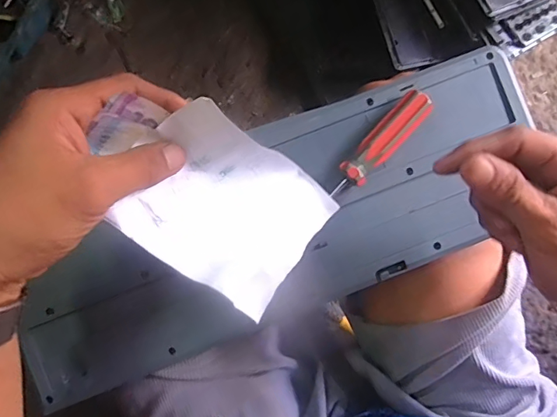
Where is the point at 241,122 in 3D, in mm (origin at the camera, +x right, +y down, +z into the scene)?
(-69, -158, 852)

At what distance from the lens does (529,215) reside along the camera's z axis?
9.97 inches

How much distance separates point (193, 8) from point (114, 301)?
0.691 meters

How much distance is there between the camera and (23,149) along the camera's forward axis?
207 mm

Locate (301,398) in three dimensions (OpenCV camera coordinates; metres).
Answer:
(0.024, 0.199, 0.490)

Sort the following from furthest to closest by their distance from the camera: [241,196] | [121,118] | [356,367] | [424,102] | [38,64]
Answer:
1. [38,64]
2. [356,367]
3. [424,102]
4. [241,196]
5. [121,118]

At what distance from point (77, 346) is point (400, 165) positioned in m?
0.294

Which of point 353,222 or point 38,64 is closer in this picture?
point 353,222

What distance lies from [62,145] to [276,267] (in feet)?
0.482

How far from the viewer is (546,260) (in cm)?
26.5

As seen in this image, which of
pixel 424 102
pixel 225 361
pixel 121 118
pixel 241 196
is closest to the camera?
pixel 121 118

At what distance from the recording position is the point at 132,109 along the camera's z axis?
241 millimetres

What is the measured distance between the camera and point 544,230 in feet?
0.826

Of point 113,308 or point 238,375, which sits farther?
point 238,375

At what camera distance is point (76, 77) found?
834 millimetres

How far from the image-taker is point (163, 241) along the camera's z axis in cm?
27.0

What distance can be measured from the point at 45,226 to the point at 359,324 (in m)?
0.381

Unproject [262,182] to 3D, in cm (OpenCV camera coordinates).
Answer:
(-1.1, -1.7, 30.1)

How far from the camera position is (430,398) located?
0.440 meters

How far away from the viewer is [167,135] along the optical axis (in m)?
0.261

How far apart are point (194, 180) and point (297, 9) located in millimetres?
650

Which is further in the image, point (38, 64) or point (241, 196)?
point (38, 64)

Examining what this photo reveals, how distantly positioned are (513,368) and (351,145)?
250 mm
